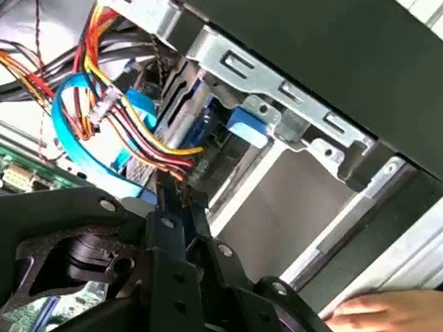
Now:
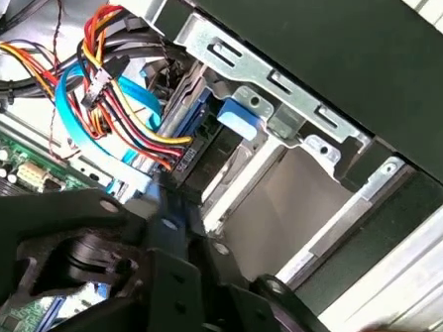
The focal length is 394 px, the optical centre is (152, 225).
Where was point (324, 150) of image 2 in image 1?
[328, 152]
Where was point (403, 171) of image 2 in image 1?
[404, 170]
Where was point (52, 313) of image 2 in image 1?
[46, 314]
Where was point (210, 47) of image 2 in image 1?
[222, 60]
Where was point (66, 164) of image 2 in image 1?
[53, 164]
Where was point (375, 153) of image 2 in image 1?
[378, 154]
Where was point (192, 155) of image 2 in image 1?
[205, 165]
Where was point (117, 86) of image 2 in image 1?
[126, 100]
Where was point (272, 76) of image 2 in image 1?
[283, 87]
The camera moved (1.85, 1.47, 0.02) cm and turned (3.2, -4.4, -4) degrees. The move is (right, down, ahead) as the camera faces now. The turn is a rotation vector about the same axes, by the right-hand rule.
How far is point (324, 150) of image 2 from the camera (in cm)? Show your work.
Same point in image 1: (328, 152)
Lens distortion: small
Without the rotation = (328, 152) rotated by (-3.2, 4.4, 4) degrees = (368, 186)
Shift in x = 368 − 324 = 44 px
Pixels from centre = 368 − 152 = 216 px
Depth = (focal length × move right − pixels from centre × move ahead) ÷ shift = (394 × 1.85 − 216 × 0.02) ÷ 44 = (728.9 − 4.32) ÷ 44 = 724.58 ÷ 44 = 16.5 cm
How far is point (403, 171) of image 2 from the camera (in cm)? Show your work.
Same point in image 1: (404, 170)
Lens distortion: small
Without the rotation = (404, 170) rotated by (-3.2, 4.4, 4) degrees = (450, 210)
Shift in x = 450 − 403 = 47 px
Pixels from centre = 450 − 152 = 298 px
Depth = (focal length × move right − pixels from centre × move ahead) ÷ shift = (394 × 1.85 − 298 × 0.02) ÷ 47 = (728.9 − 5.96) ÷ 47 = 722.94 ÷ 47 = 15.4 cm
